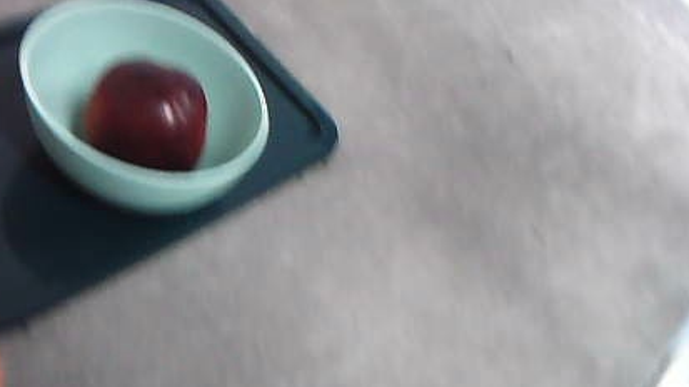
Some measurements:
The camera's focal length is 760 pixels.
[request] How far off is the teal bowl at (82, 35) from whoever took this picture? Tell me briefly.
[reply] The teal bowl at (82, 35) lies at roughly 15.9 inches from the camera.
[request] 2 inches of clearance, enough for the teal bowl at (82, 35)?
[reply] no
